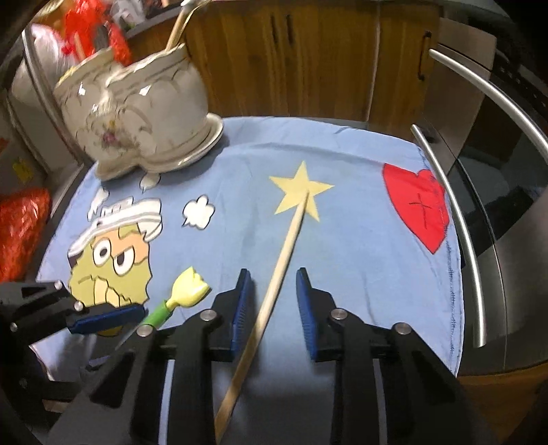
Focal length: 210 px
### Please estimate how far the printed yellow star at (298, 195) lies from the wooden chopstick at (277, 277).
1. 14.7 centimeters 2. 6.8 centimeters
2

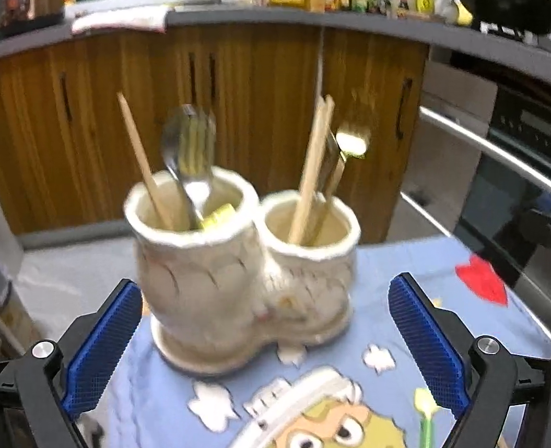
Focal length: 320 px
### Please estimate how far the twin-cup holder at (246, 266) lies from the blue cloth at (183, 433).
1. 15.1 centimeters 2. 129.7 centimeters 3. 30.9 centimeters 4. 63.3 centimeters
1

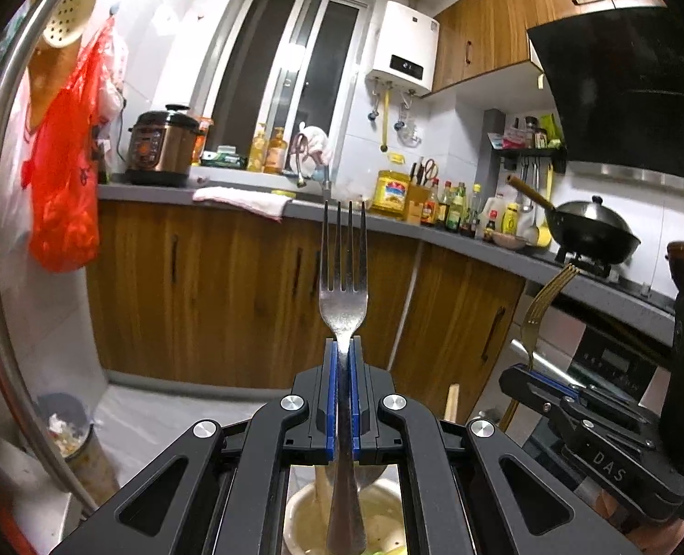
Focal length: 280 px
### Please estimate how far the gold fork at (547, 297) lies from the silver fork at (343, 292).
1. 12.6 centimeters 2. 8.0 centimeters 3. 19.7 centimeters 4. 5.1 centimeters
1

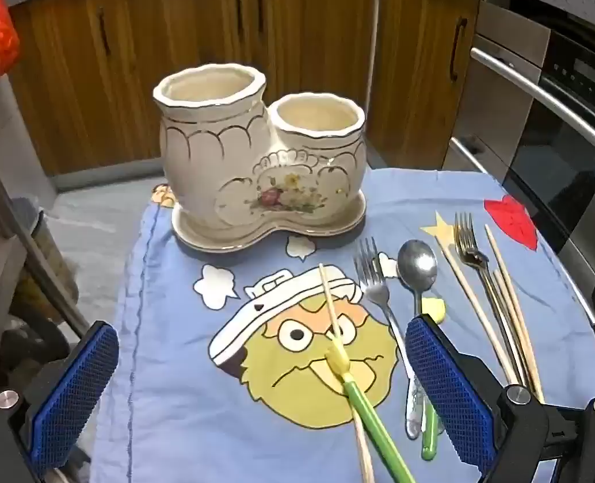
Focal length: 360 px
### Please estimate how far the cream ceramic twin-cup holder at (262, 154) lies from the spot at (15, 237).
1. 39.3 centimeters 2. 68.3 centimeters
1

